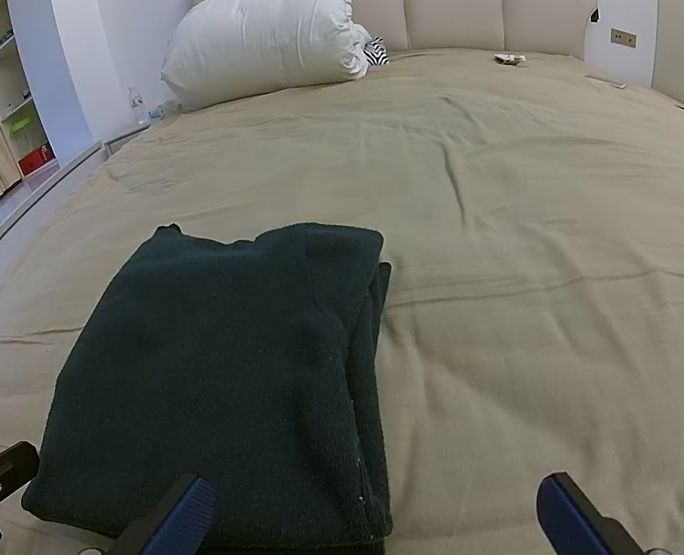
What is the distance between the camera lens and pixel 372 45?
1.49 m

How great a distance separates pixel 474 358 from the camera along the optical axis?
0.26 metres

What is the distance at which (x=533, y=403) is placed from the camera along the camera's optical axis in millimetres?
220

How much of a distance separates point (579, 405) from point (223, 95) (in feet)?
4.34

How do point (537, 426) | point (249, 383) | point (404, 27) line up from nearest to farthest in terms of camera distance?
point (537, 426) < point (249, 383) < point (404, 27)

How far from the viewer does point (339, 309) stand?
29.7 cm

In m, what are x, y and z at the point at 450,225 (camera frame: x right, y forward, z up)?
(0.110, 0.396, 0.056)

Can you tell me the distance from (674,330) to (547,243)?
0.494ft

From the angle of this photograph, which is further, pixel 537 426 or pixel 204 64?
pixel 204 64

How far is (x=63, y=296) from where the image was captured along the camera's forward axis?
0.43m

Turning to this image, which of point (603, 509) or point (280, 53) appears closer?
point (603, 509)

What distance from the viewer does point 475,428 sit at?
21.4cm

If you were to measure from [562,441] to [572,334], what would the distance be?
9.4cm

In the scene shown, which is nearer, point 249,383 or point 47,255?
point 249,383

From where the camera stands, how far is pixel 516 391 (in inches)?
9.03

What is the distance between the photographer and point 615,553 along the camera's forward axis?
54 millimetres

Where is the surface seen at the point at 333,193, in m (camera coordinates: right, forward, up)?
(-0.012, 0.495, 0.107)

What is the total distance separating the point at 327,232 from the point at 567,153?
0.43 meters

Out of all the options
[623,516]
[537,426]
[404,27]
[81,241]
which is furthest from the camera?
[404,27]

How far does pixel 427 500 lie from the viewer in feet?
0.60

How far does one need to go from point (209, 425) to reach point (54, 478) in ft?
0.40

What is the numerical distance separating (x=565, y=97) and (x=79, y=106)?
2086 millimetres

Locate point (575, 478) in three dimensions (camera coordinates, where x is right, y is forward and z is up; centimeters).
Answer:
(13.3, 17.5, -10.8)
